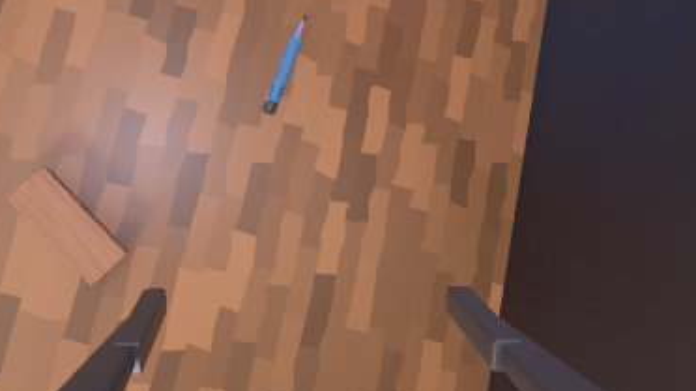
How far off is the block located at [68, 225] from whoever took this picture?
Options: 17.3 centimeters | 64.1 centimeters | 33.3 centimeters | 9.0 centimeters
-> 33.3 centimeters
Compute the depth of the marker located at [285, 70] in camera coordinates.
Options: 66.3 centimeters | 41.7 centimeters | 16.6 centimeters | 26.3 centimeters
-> 41.7 centimeters
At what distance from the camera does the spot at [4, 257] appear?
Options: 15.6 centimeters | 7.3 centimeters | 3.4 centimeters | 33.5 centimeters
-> 33.5 centimeters
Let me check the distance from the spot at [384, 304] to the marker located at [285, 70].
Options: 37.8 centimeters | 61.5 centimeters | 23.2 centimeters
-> 23.2 centimeters
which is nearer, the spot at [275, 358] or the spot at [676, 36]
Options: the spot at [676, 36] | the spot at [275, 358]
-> the spot at [275, 358]
